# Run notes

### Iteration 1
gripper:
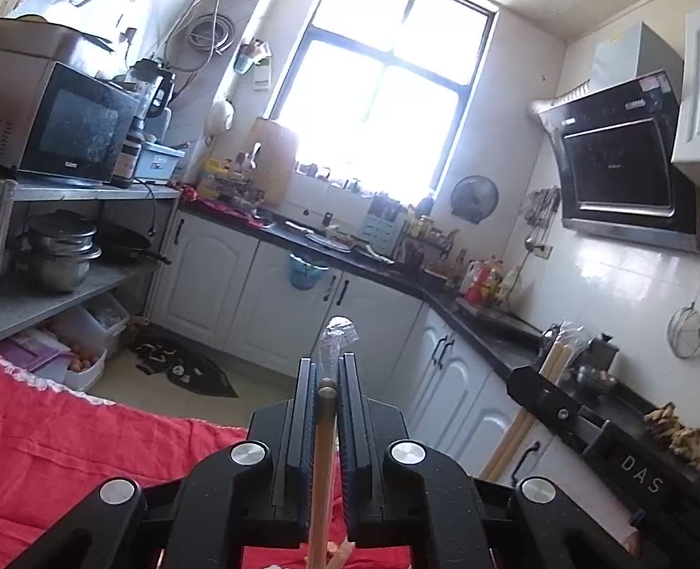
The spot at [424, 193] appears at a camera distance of 8.3 feet.
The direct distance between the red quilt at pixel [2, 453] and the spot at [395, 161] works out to 8.1 feet.
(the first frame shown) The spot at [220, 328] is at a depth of 6.5 feet.
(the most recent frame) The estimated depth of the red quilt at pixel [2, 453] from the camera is 1.1 feet.

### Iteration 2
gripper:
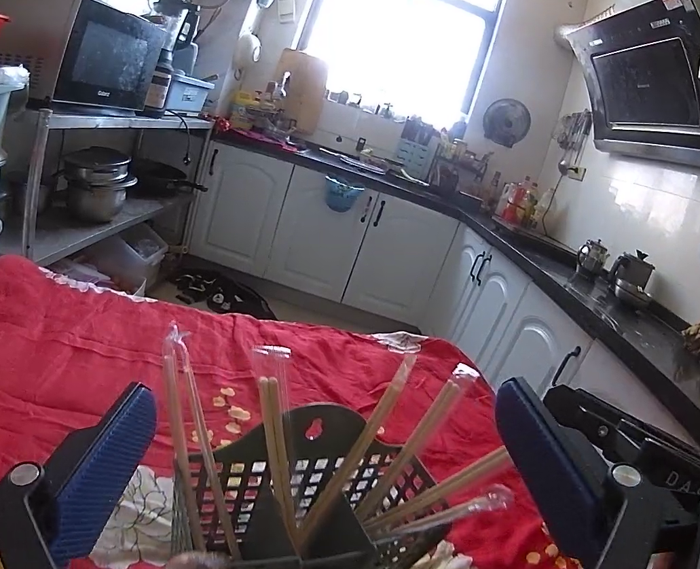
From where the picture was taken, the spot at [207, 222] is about 6.4 feet away.

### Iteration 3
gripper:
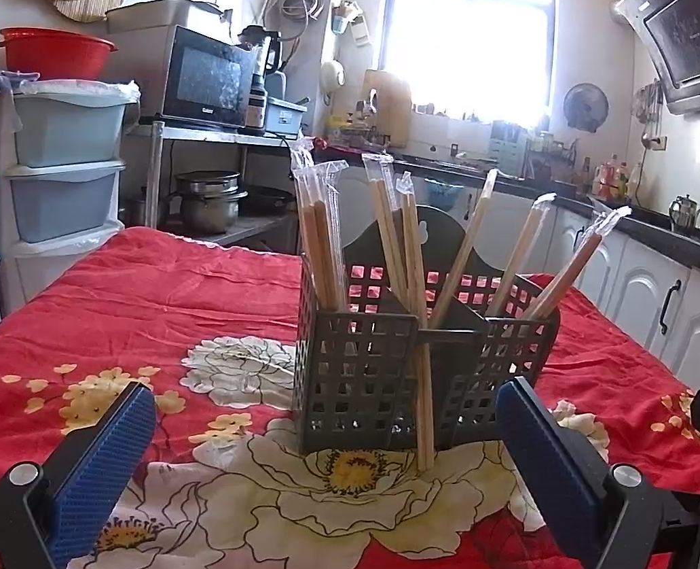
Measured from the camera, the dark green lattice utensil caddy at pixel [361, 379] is 0.8 feet away.
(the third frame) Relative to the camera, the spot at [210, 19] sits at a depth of 3.3 feet.
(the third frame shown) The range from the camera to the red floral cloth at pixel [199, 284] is 1.7 feet.
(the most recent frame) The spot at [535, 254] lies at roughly 6.3 feet from the camera.
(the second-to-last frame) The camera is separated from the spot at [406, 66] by 7.5 feet.
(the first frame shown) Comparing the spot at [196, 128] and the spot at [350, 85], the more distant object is the spot at [350, 85].
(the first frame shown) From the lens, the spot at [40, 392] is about 1.5 feet away.
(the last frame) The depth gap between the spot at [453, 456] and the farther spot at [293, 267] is 1.2 feet.
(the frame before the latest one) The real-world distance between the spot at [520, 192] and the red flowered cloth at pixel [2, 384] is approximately 7.4 feet.
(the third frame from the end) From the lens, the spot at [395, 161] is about 8.2 feet away.
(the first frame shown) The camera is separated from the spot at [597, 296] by 5.1 feet.
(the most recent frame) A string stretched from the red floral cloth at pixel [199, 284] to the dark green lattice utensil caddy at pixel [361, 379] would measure 1.1 feet.
